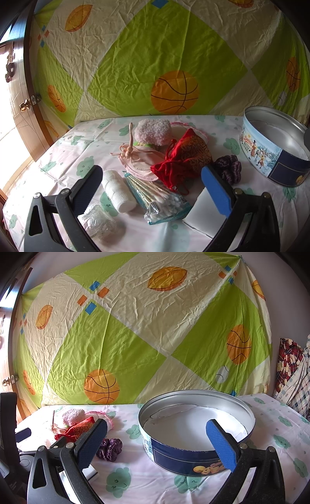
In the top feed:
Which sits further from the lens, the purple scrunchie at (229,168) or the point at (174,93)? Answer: point at (174,93)
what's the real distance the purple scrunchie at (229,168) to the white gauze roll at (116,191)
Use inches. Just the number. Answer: 7.0
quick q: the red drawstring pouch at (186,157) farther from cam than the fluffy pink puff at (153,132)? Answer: no
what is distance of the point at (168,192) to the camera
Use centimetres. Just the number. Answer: 13.8
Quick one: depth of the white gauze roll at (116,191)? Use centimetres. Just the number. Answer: 14.7
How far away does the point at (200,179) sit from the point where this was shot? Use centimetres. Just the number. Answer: 17.6
